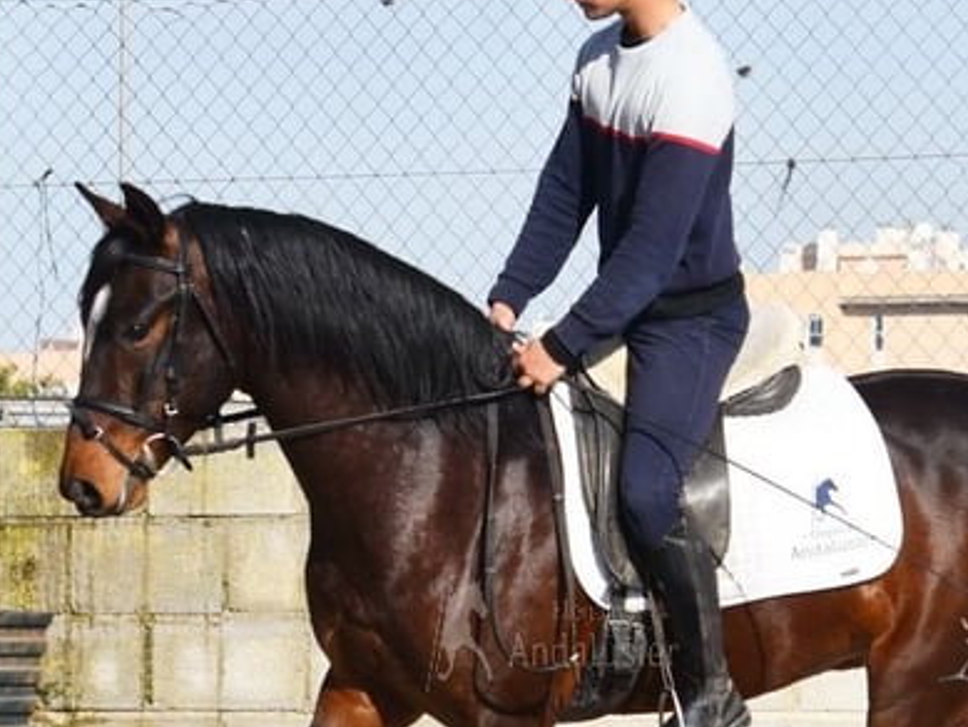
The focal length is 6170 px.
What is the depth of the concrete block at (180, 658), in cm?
1987.5
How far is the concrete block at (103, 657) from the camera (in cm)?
2001.6
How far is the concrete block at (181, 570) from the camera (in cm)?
1989.1
